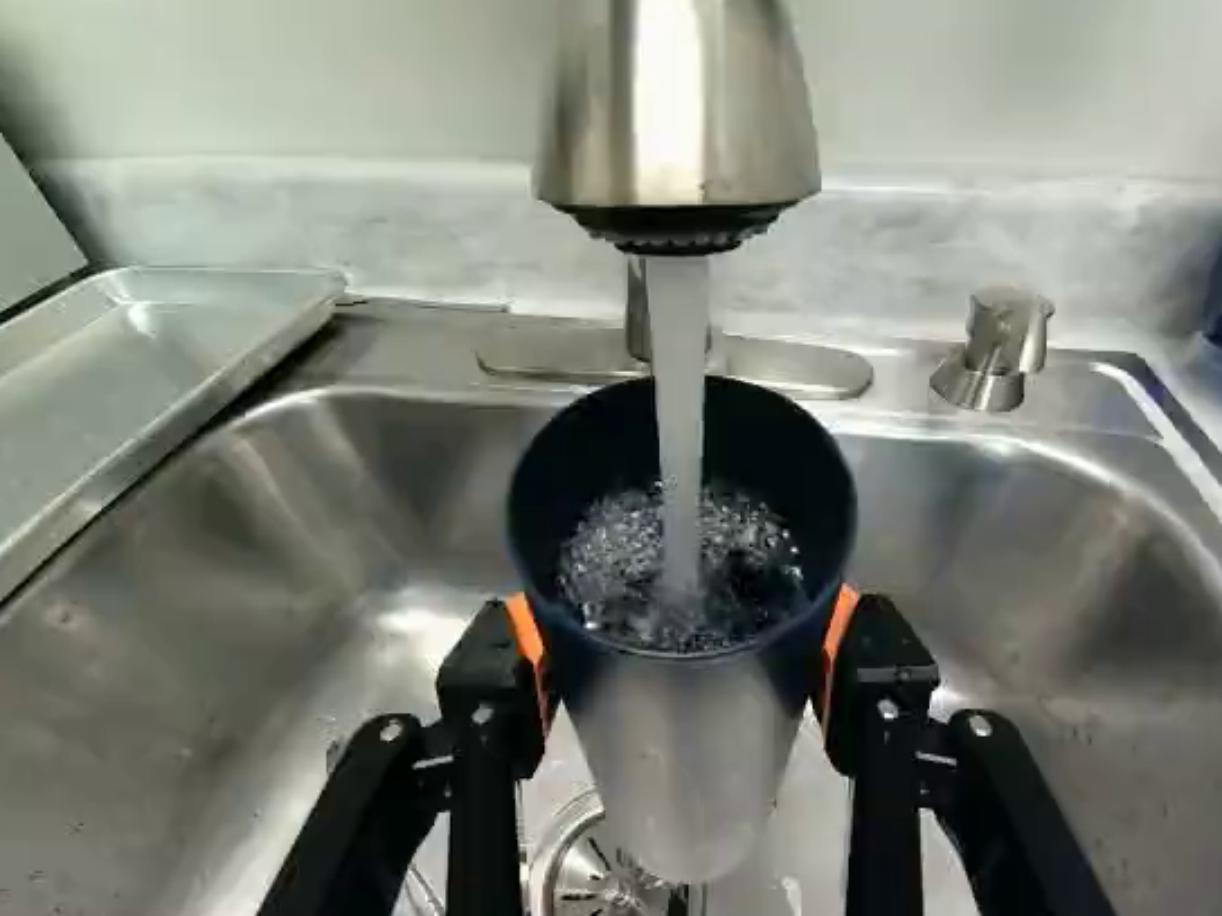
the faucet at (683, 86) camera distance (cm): 8
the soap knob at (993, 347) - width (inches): 2
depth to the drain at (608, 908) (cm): 33
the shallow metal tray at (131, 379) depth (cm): 36
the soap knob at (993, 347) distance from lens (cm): 30
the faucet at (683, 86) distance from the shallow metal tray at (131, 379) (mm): 465
